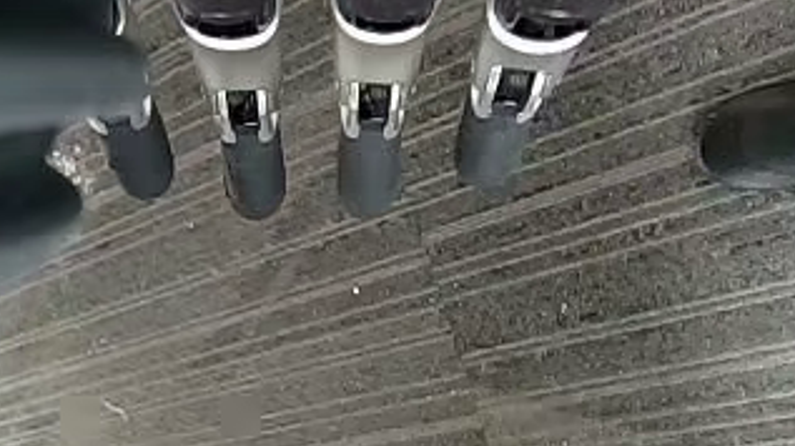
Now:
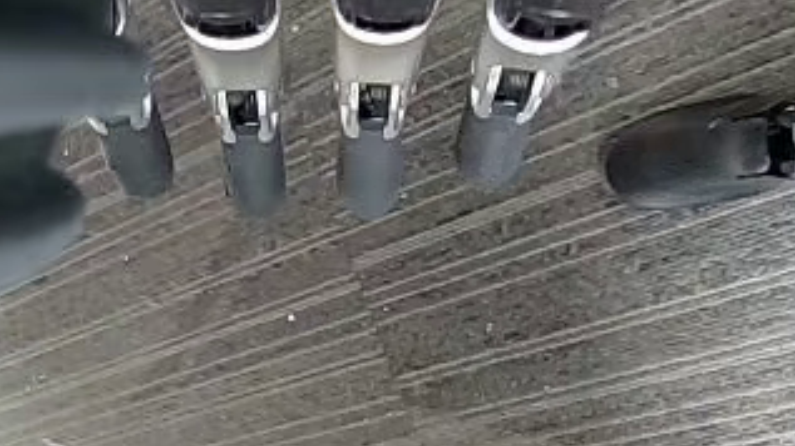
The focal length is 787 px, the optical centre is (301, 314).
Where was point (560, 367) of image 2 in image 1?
[637, 351]
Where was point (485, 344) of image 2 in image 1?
[558, 325]
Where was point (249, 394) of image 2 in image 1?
[309, 365]
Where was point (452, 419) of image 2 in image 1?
[519, 400]
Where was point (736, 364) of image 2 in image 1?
out of view
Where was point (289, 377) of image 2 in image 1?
[351, 349]
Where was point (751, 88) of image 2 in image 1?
out of view
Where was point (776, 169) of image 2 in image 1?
out of view
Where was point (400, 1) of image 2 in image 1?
on the gripper
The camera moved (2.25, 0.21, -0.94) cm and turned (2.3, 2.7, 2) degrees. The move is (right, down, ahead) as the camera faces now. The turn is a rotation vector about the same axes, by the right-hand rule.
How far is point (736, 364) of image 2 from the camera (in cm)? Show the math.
In image 1: out of view, so can't triangulate
Depth by eye ~ 54.5 cm
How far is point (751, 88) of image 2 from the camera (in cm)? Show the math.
In image 1: out of view, so can't triangulate
Depth by eye ~ 50.3 cm
